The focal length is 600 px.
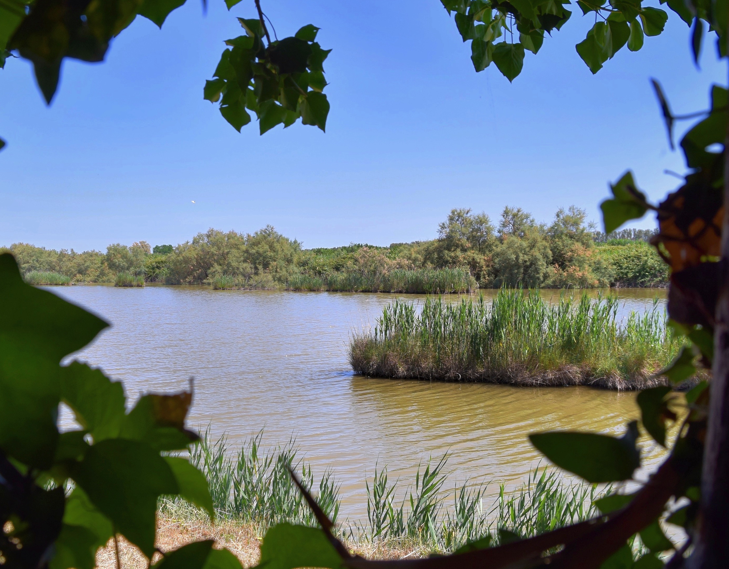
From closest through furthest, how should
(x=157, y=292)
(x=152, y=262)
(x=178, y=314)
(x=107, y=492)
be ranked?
(x=107, y=492) < (x=178, y=314) < (x=157, y=292) < (x=152, y=262)

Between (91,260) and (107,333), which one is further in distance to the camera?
(91,260)

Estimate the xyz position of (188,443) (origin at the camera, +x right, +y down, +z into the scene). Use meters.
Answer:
(-0.09, 0.08, 0.31)

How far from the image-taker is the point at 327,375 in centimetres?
777

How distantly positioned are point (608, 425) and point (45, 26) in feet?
18.7

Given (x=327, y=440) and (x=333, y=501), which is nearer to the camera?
(x=333, y=501)

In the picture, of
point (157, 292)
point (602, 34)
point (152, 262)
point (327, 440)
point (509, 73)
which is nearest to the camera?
point (602, 34)

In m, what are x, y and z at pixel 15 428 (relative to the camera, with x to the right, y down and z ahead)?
(-0.16, 0.06, 0.26)

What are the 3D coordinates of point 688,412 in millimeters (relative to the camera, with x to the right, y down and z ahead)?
(153, 61, 304)

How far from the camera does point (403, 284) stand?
702 inches

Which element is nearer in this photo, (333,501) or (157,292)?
(333,501)

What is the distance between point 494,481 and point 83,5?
3929mm

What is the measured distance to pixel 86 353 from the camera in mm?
9277

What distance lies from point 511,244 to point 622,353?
13708mm

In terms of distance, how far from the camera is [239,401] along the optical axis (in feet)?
20.3

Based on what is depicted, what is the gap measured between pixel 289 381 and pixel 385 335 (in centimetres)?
136

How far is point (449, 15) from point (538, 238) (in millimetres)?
19304

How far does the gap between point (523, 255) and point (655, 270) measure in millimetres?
4153

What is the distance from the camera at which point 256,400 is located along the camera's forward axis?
628 cm

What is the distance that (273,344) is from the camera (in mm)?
10284

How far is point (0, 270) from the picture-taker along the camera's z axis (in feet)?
0.80

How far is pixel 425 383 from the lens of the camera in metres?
7.36

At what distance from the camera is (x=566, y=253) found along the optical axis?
1970cm
